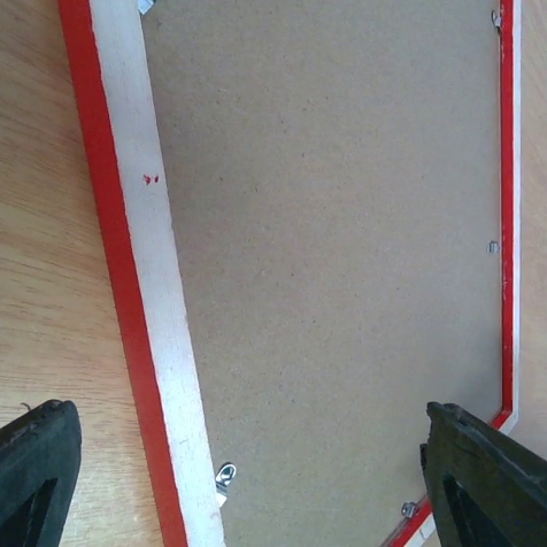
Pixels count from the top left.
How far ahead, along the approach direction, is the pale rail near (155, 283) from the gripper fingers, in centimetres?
5.9
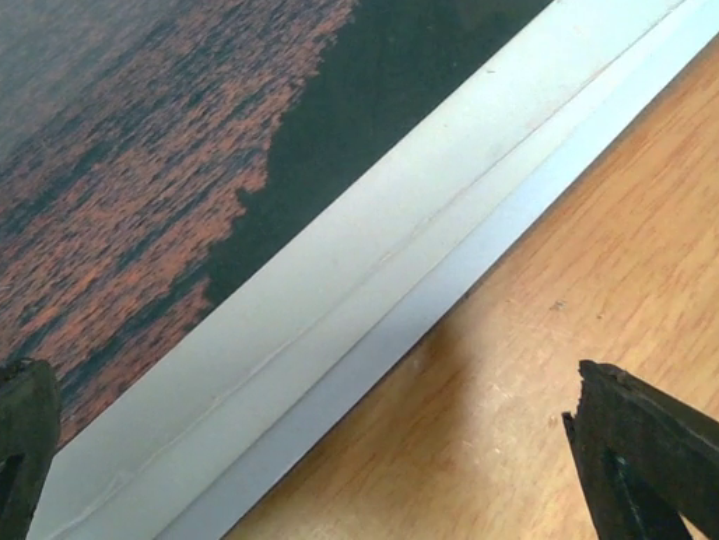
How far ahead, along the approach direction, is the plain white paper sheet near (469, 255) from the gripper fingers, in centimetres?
4.1
